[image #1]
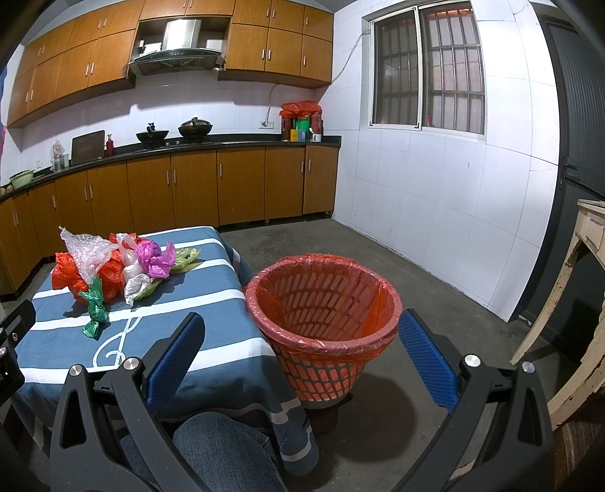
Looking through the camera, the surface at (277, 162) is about 6.3 ft away.
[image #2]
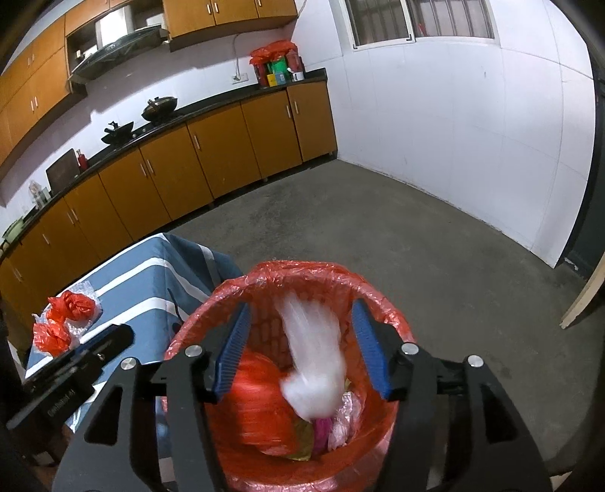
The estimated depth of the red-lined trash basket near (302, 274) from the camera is 1.0 ft.
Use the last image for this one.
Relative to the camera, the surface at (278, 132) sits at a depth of 5.4 ft.
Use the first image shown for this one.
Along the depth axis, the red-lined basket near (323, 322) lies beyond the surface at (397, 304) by 0.6 ft.
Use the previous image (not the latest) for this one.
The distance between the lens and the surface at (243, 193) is 6.2 ft.
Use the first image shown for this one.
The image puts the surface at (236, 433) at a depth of 0.7 ft.
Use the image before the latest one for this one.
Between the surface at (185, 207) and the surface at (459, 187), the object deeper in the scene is the surface at (185, 207).
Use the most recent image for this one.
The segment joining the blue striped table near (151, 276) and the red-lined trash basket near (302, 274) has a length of 0.9 ft.
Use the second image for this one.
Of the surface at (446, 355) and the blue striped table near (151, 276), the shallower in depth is the blue striped table near (151, 276).
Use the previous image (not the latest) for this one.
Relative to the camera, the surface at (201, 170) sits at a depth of 5.4 ft.
